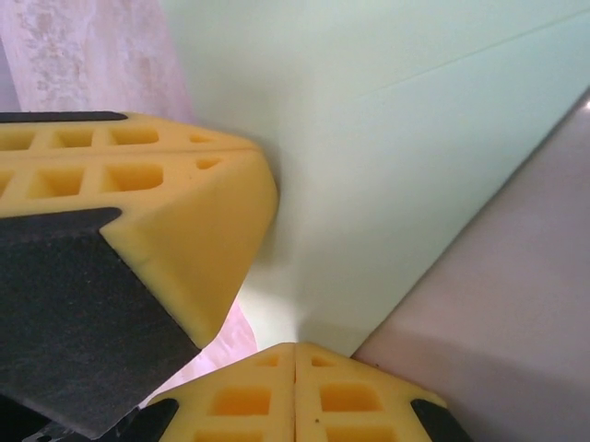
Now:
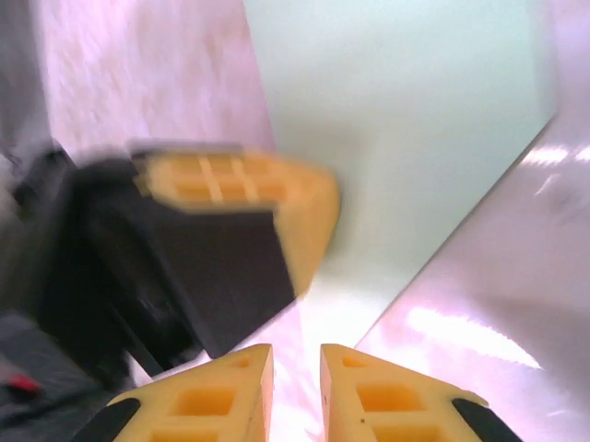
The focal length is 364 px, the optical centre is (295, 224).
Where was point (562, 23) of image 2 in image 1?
out of view
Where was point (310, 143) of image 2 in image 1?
[231, 98]
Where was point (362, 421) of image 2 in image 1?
on the gripper
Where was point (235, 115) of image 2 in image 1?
[153, 69]
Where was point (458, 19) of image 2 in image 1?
out of view
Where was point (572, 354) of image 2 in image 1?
out of view
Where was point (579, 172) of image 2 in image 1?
out of view
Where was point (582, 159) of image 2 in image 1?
out of view
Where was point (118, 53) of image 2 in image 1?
[46, 6]
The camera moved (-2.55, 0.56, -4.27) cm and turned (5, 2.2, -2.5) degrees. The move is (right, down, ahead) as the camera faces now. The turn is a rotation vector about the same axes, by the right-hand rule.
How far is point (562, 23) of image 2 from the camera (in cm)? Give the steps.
Match in image 1: out of view, so can't triangulate
Estimated depth ~ 8.1 cm
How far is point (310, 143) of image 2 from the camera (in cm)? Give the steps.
Match in image 1: (231, 98)
Lens distortion: small
With the camera's turn undone = (231, 98) rotated by (-5, -2.2, 2.5) degrees = (223, 129)
Disparity in x = 223 - 310 = -87 px
Pixels from centre = 223 - 295 = -72 px
Depth = (focal length * move right - pixels from centre * move ahead) / disparity = (364 * (-2.55) - (-72) * (-4.27)) / (-87) = (-928.2 - 307.44) / (-87) = -1235.64 / (-87) = 14.2 cm
